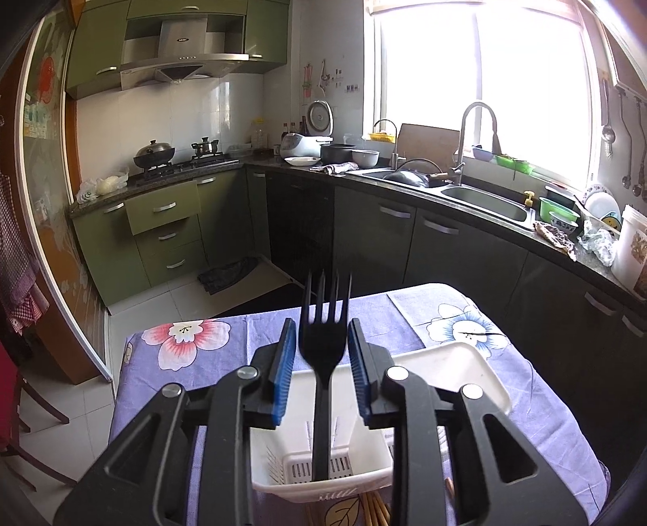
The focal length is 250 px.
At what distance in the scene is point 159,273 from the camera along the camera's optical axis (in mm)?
1459

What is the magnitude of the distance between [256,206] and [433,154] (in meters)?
1.19

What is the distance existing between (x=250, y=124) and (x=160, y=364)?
89.91 inches

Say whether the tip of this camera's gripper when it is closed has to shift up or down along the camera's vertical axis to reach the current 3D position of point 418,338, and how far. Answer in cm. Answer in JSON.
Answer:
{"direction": "down", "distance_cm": 7.3}

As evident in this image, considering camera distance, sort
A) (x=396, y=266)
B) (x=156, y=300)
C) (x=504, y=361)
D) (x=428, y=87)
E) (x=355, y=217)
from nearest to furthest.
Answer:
1. (x=504, y=361)
2. (x=396, y=266)
3. (x=355, y=217)
4. (x=428, y=87)
5. (x=156, y=300)

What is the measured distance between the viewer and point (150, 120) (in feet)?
4.45

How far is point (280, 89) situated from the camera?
173.0cm

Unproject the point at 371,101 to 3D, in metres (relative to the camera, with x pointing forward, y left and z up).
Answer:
(1.361, -0.329, 1.080)

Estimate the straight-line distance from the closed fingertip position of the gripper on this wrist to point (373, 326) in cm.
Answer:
25.4

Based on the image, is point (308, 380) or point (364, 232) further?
point (364, 232)

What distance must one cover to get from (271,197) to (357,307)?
4.017ft

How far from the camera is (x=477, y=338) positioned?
1.075 ft

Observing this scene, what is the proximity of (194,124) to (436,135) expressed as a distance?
1.83m

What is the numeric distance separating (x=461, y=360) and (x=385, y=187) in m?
0.79

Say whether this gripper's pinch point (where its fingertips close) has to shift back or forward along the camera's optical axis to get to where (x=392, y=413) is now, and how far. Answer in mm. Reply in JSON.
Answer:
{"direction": "back", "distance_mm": 67}

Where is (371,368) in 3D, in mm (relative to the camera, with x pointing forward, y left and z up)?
(81, -18, -36)

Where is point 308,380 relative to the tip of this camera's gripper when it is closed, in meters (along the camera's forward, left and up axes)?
(-0.007, 0.006, -0.027)

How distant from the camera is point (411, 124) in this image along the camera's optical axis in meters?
1.20

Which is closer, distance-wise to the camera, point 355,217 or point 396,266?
point 396,266

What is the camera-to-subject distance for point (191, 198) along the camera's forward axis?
1.33 metres

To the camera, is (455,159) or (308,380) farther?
(455,159)

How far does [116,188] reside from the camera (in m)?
1.17

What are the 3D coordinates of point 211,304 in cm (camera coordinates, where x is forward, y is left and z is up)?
(148.7, 70.9, -24.8)

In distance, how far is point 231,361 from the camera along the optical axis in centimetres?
30.3

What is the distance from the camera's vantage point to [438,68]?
39.00 inches

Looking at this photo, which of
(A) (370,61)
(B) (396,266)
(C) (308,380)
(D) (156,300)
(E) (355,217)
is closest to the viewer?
(C) (308,380)

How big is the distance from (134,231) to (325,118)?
137.9cm
